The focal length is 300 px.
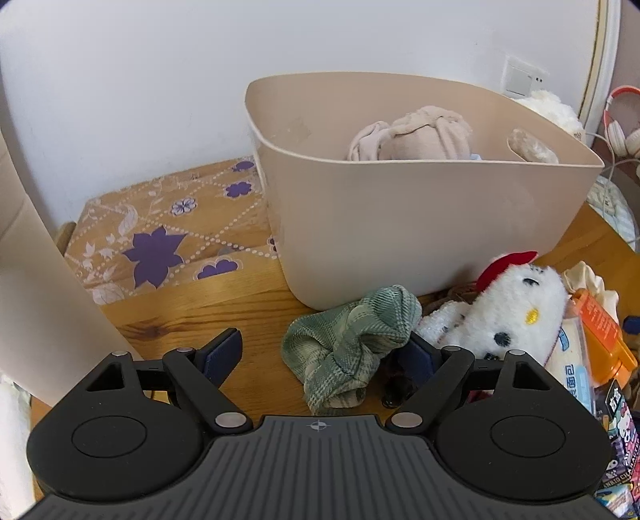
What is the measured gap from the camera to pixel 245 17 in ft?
0.827

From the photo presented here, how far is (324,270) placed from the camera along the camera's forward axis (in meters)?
0.161

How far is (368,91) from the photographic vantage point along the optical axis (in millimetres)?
275

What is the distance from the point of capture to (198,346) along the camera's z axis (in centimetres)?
18.1

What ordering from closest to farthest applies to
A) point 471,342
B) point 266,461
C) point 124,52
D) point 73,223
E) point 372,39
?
point 266,461, point 471,342, point 124,52, point 73,223, point 372,39

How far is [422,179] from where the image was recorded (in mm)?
117

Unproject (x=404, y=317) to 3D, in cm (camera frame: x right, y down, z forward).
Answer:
(3.6, 2.4, 12.0)

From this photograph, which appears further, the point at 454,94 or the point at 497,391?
the point at 454,94

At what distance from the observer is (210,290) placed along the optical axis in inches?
8.47

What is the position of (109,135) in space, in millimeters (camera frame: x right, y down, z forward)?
(-270, -161, 287)

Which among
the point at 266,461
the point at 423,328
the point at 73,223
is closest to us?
the point at 266,461

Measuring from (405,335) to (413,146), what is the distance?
139mm

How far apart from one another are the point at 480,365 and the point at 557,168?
13.4cm

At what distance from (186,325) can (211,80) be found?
287 millimetres

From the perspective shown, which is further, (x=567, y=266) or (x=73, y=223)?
(x=73, y=223)

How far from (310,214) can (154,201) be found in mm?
259

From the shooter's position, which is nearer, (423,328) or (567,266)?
(423,328)

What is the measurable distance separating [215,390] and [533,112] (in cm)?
37.4

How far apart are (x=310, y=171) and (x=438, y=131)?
0.408ft

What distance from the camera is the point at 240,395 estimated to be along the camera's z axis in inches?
6.28

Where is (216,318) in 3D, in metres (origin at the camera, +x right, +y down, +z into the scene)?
(-0.073, 0.041, 0.198)

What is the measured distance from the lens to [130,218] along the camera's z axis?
280 millimetres

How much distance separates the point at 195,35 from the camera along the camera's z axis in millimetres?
248
